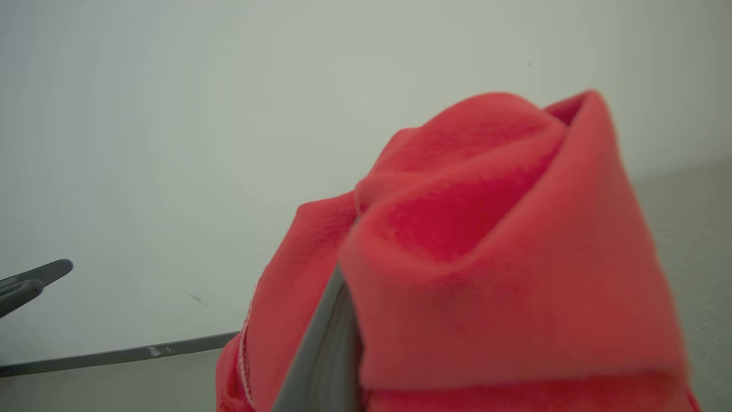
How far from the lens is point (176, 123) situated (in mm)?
534

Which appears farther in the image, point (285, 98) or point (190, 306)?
point (190, 306)

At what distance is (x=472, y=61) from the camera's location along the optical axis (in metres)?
0.505

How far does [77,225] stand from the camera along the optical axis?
0.614 meters

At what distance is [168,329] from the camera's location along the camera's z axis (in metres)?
0.769

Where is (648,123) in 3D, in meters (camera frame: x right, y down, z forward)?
(0.586, -0.166, 0.566)

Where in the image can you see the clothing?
[486, 257]

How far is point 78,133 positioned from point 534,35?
871 millimetres

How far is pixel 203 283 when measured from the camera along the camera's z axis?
0.704 metres

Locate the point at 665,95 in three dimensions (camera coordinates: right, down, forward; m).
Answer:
(0.600, -0.218, 0.540)

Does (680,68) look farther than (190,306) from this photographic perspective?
No

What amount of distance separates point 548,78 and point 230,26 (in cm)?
57.2

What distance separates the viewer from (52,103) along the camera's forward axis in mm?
504

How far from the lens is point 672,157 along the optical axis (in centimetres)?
60.1

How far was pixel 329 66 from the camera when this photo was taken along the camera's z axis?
19.78 inches

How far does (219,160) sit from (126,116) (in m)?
0.182

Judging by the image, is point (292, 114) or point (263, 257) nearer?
point (292, 114)

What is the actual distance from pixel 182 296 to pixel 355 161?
1.878 feet
